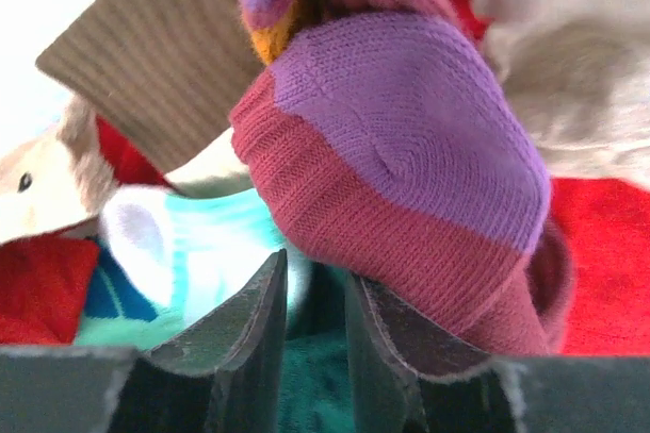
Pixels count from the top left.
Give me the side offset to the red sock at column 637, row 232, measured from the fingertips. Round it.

Best guess: 4 inches to the right.

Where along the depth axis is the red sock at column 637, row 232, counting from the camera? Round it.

It's 6 inches away.

